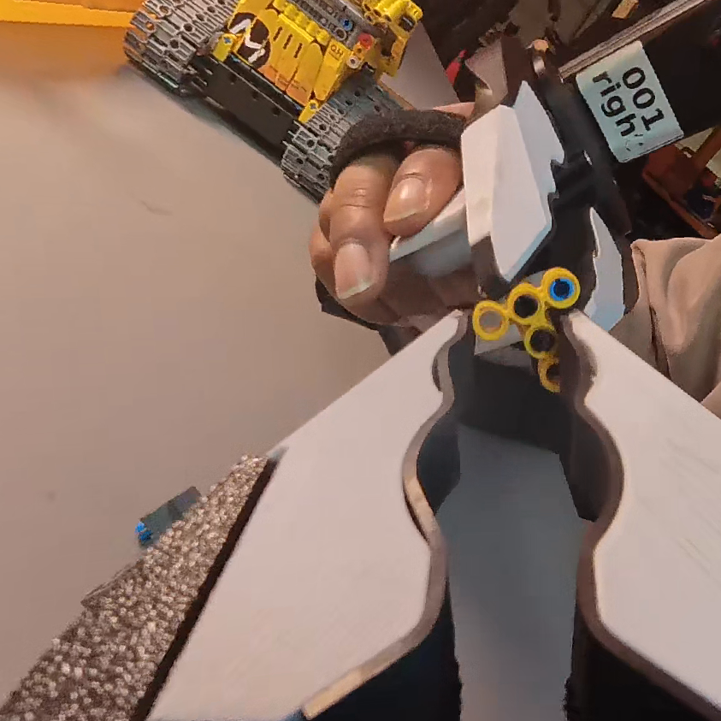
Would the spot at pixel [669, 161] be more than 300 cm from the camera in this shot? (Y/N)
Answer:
Y
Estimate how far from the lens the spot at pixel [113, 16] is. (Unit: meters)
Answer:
About 0.513 m
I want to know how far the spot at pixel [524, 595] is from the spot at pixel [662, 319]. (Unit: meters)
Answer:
About 0.211 m
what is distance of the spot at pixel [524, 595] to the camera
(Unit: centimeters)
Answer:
About 27.7 cm
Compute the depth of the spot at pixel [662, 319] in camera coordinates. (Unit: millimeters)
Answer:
About 399 mm
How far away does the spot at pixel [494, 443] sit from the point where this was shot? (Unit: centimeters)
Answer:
About 36.8 cm
